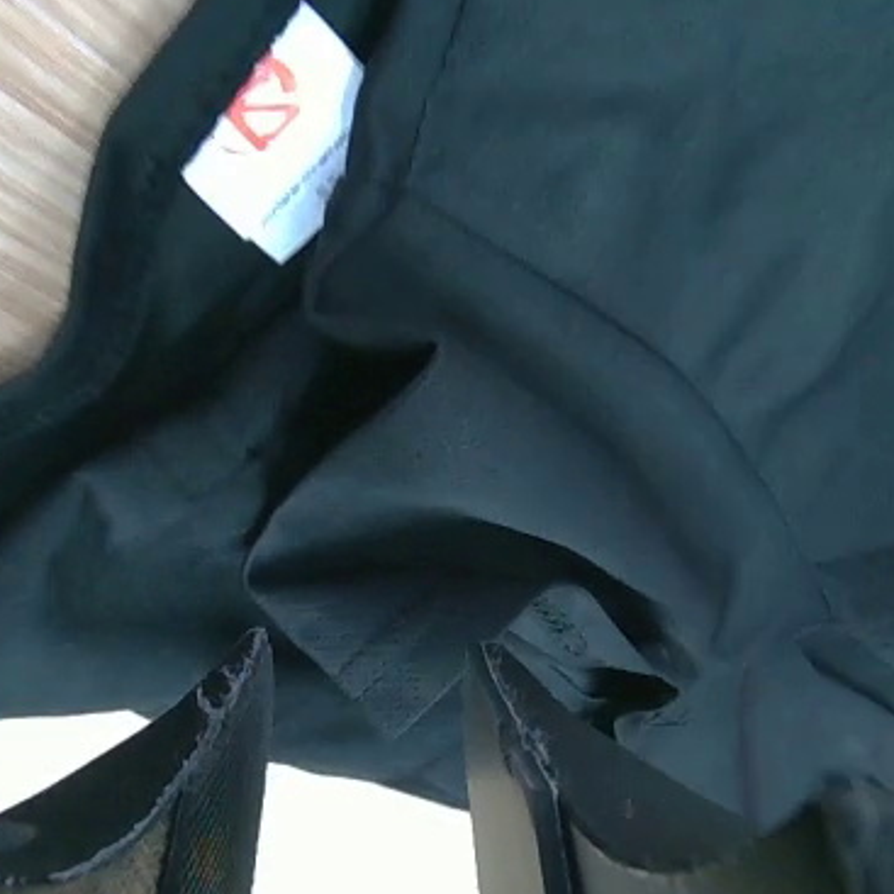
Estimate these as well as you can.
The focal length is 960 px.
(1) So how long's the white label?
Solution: 3 cm
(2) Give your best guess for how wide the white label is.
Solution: 2 cm
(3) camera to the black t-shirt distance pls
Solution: 20 cm
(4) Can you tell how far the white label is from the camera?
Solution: 15 cm
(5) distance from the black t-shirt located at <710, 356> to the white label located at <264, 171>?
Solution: 10 cm
